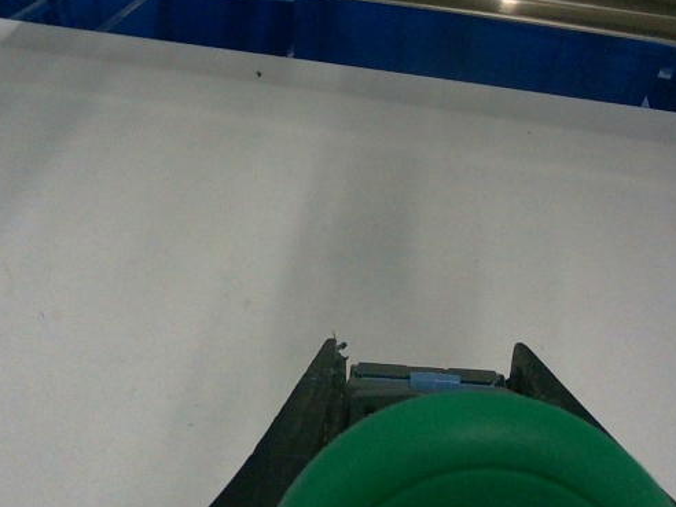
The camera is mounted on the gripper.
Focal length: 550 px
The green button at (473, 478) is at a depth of 2.4 inches.
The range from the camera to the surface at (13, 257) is 13.0 inches.
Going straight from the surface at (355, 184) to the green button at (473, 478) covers 12.1 inches.
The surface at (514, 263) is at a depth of 12.7 inches.
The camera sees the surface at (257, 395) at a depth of 11.0 inches.
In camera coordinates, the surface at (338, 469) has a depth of 2.4 inches.
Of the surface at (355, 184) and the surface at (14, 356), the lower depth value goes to the surface at (14, 356).
